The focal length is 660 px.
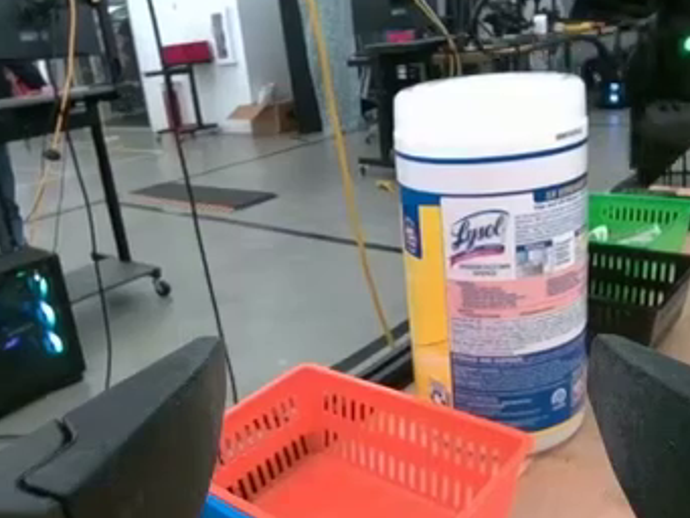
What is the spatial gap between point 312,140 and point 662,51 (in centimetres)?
502.6

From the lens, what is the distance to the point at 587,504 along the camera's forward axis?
35.0 cm

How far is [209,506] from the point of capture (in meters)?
0.285

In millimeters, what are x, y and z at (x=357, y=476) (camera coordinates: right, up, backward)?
(7, -126, -382)

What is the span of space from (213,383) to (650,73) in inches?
20.72

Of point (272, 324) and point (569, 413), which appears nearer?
point (569, 413)

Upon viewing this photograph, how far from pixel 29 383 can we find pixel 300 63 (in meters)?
4.244

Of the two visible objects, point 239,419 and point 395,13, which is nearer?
point 239,419

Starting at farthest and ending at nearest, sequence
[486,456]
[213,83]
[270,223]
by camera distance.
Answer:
[213,83] → [270,223] → [486,456]

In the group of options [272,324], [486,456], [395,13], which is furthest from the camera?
[395,13]

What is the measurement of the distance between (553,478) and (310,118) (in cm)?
554.9

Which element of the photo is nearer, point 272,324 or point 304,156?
point 272,324

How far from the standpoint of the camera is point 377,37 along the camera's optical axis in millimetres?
4735

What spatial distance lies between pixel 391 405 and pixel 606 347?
0.871 feet

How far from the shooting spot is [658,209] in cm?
61.8

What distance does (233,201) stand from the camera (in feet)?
13.213

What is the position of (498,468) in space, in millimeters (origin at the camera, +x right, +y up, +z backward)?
(75, -101, -320)

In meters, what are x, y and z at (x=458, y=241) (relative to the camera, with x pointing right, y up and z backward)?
(0.059, 0.009, -0.341)

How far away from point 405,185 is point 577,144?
90 mm

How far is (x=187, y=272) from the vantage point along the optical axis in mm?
2973

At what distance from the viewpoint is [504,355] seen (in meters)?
0.360

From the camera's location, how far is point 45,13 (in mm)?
2254

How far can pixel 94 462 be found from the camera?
0.066 metres
